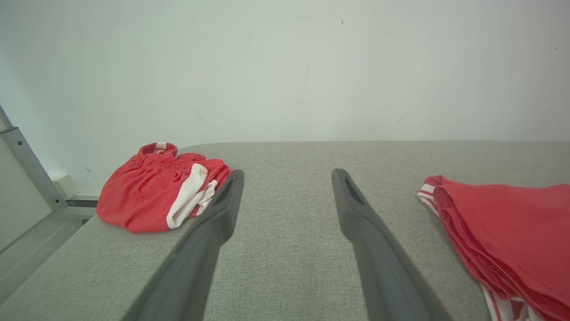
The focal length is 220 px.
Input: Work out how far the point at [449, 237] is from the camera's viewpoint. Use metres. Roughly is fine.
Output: About 0.23 m from the camera.
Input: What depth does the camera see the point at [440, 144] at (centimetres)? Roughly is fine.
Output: The camera is 45 cm from the point at [440, 144].
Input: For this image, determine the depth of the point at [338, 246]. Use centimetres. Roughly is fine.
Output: It's about 23 cm away.
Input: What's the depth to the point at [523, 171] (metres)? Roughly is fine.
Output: Somewhere near 0.33 m.
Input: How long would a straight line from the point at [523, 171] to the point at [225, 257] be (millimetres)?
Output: Roughly 474 mm in a straight line.
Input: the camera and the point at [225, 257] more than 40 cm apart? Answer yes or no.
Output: No
